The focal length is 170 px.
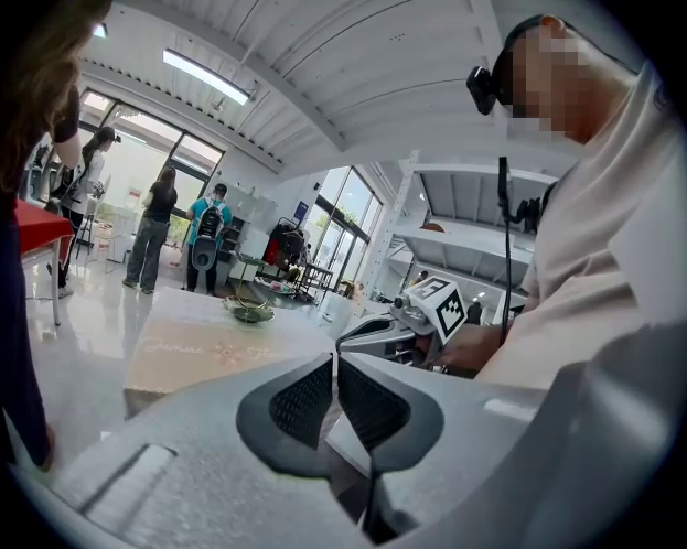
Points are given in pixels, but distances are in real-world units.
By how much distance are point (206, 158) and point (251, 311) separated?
3730 mm

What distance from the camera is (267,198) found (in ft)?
9.82

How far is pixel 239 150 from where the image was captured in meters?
2.52

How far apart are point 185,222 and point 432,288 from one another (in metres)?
3.94

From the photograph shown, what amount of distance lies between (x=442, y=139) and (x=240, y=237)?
3.36 meters

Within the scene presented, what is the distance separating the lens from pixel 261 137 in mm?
2356

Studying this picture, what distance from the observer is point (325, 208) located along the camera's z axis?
4873mm

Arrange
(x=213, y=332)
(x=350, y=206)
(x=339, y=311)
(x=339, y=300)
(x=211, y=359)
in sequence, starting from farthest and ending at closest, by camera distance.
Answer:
(x=350, y=206) > (x=339, y=300) > (x=339, y=311) > (x=213, y=332) > (x=211, y=359)

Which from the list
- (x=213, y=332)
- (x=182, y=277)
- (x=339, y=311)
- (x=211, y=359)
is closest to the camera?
(x=211, y=359)

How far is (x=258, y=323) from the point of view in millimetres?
693

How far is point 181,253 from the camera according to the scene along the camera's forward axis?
2.24 m

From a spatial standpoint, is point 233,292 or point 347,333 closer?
point 347,333

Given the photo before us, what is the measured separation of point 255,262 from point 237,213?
8.884 feet

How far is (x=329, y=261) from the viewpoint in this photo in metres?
5.64

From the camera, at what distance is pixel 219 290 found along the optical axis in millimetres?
2456

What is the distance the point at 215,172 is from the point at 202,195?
58.1cm

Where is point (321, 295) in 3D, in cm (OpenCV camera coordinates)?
(-58.4, 57.3, 438.0)

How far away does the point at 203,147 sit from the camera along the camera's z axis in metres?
2.18

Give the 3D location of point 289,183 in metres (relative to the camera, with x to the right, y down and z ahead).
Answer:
(-1.267, -2.161, 3.549)

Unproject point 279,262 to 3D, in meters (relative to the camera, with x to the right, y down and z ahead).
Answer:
(-1.326, -0.240, 3.322)

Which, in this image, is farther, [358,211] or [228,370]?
[358,211]

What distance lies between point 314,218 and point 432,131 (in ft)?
12.69
